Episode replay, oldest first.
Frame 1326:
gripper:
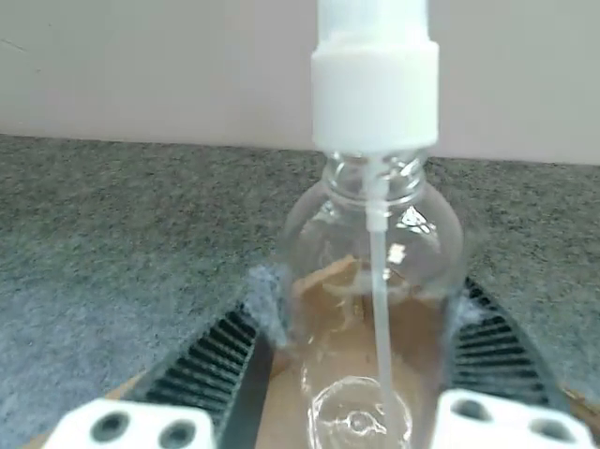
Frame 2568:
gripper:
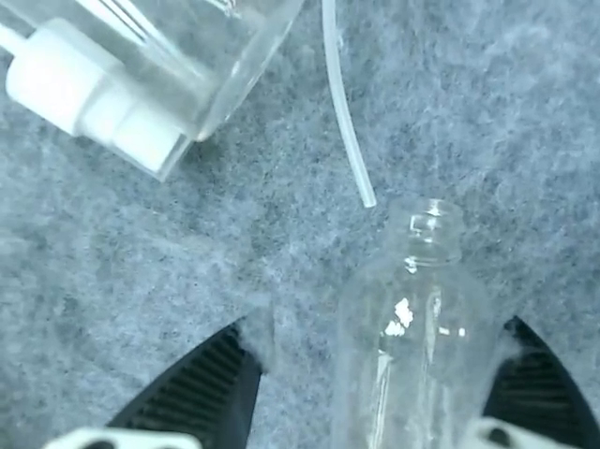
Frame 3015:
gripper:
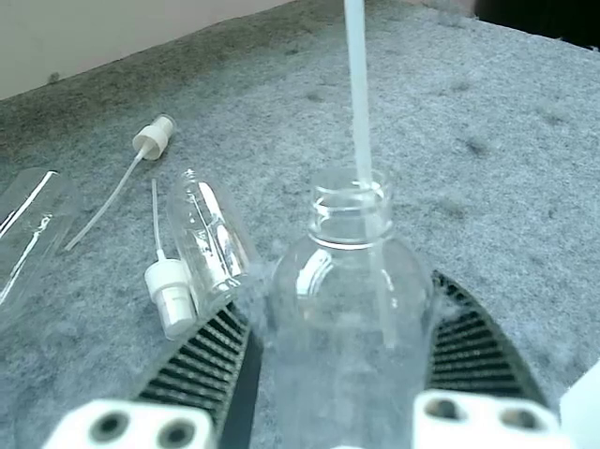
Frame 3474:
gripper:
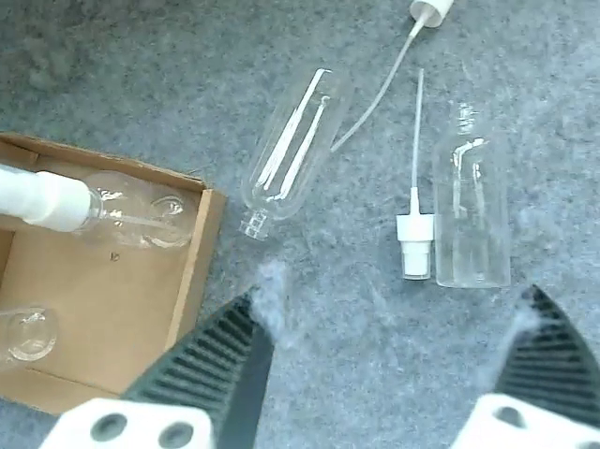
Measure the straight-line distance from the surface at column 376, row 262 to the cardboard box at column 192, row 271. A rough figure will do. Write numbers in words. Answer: five inches
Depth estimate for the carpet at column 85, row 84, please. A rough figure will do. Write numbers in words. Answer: twelve inches
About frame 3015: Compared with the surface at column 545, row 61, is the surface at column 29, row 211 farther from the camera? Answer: no
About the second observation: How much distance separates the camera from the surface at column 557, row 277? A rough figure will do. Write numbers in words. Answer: five inches
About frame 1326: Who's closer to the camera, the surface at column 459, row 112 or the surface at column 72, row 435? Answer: the surface at column 72, row 435
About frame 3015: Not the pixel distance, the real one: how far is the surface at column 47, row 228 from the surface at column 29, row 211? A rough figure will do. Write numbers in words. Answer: one inch
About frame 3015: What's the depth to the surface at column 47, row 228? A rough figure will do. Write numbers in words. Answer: eleven inches
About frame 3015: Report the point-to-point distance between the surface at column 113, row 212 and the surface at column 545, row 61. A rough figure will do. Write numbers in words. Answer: nineteen inches
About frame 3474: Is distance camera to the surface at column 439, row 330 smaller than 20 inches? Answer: yes
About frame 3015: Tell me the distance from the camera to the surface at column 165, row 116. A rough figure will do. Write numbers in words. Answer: fourteen inches
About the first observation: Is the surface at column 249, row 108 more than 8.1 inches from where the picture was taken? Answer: yes
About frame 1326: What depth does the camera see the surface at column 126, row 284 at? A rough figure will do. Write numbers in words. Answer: nine inches
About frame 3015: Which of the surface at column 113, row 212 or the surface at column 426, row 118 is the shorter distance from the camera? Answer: the surface at column 113, row 212
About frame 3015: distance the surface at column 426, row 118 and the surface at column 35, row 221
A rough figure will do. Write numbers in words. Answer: thirteen inches
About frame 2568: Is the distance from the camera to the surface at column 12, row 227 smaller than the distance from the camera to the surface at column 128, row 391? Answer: yes
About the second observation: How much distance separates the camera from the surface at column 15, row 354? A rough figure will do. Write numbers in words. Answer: five inches
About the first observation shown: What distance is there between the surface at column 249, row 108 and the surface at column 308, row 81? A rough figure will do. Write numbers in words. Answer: two inches
